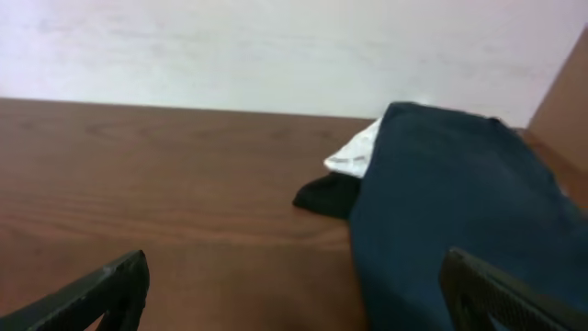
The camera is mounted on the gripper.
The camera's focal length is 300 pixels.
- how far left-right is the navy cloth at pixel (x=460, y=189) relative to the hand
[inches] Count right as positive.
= 8.7
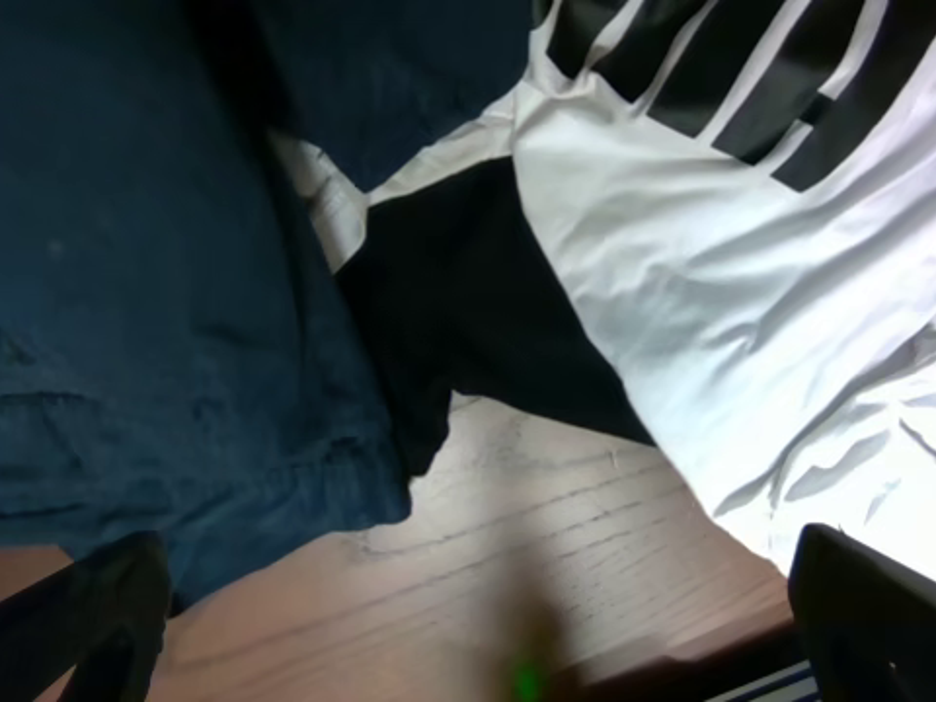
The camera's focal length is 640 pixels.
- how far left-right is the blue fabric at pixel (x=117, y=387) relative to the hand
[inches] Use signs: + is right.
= -5.5
